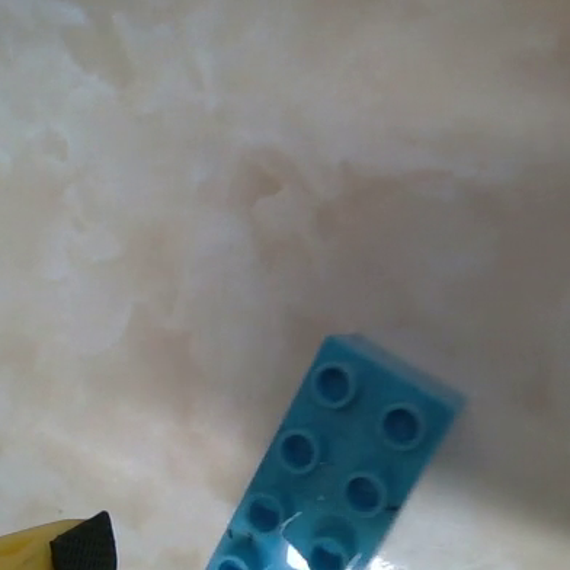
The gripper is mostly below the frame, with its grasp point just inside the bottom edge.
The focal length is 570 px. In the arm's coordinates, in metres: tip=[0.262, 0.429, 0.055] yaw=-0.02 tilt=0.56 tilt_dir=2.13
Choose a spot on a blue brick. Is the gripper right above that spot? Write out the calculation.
Blue brick: pixel (368, 419)
Going straight down, the gripper lands at: (403, 505)
Offset right in the image ≈ -0.007 m
Offset up in the image ≈ 0.017 m
Image right, in the arm's axes = (cos(yaw), sin(yaw)) = (cos(-0.02), sin(-0.02)) = (1.000, -0.020)
Image up, in the arm's axes = (-sin(yaw), cos(yaw)) = (0.020, 1.000)
Move = offset right × image right + offset up × image up = -0.007 × (1.000, -0.020) + 0.017 × (0.020, 1.000) = (-0.007, 0.017) m
Target = tip + move = (0.262, 0.429) + (-0.007, 0.017) = (0.255, 0.446) m
Length of the move = √((-0.007)² + 0.017²) = 0.018 m
Lined up (within 0.02 m)? 0.018 < 0.02, so yes
